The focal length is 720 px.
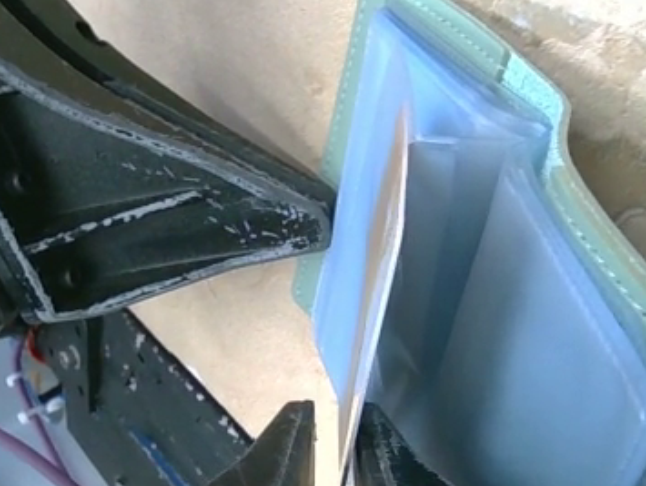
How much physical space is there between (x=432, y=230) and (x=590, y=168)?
0.037m

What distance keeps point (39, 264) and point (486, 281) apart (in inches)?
4.74

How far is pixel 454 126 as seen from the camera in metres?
0.134

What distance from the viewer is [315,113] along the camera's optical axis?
0.207m

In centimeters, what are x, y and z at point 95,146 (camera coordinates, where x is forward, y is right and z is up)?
(18.3, -5.7, 2.4)

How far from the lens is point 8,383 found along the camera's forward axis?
540 millimetres

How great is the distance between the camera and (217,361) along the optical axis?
0.285 meters

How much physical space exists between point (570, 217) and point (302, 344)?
0.436ft

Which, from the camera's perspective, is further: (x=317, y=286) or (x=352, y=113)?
(x=317, y=286)

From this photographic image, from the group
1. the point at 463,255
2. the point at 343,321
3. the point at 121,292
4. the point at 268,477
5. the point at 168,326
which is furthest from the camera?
the point at 168,326

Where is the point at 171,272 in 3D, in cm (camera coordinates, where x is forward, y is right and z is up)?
(19.9, -4.2, -0.8)

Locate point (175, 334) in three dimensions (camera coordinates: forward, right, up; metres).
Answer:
(0.309, -0.064, -0.040)

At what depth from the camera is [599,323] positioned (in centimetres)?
10.8

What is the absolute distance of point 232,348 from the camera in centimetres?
27.3

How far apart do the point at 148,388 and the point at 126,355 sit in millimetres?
22

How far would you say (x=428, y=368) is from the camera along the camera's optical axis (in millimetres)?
148

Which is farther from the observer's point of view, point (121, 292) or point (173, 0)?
point (173, 0)

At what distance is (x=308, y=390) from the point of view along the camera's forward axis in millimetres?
239

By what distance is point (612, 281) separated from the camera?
0.109 m

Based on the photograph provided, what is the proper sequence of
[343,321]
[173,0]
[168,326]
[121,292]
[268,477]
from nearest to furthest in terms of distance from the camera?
1. [268,477]
2. [343,321]
3. [121,292]
4. [173,0]
5. [168,326]

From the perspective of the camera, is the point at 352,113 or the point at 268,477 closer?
the point at 268,477

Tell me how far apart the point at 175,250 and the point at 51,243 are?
32 millimetres

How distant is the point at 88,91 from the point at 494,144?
101mm
